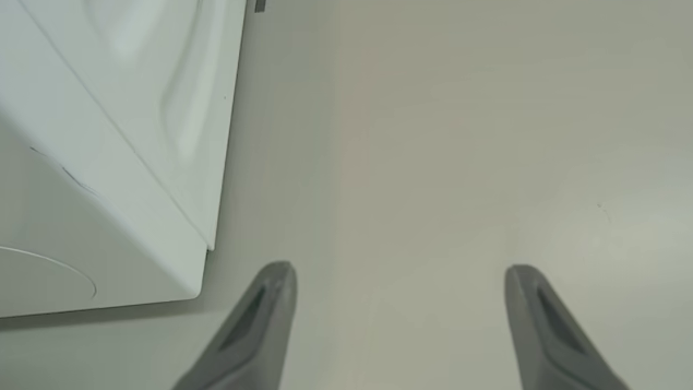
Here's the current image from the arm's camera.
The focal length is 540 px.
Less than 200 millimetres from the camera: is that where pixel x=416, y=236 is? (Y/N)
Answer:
N
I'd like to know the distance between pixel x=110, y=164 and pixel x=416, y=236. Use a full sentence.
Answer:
The distance from pixel x=110, y=164 to pixel x=416, y=236 is 234 millimetres.
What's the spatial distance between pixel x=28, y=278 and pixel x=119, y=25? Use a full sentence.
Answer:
From pixel x=28, y=278 to pixel x=119, y=25 it is 175 millimetres.
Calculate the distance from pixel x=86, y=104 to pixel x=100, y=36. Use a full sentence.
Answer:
distance from pixel x=86, y=104 to pixel x=100, y=36 is roughly 46 millimetres
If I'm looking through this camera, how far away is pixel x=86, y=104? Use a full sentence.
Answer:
Along the camera's viewing axis, pixel x=86, y=104 is 293 millimetres out.
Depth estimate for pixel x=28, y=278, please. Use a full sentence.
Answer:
The distance between the camera and pixel x=28, y=278 comes out to 360 millimetres.
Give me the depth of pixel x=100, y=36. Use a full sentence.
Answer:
Relative to the camera, pixel x=100, y=36 sits at a depth of 313 millimetres.
